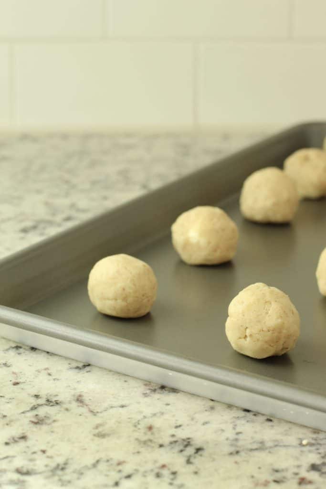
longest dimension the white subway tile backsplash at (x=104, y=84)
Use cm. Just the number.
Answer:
13.8
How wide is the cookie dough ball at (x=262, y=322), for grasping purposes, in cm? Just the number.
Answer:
3.6
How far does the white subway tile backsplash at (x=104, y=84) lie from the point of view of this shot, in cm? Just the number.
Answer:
97.2
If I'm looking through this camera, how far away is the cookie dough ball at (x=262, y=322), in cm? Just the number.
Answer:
61.3
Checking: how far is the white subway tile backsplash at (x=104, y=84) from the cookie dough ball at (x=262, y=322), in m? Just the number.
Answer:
0.406
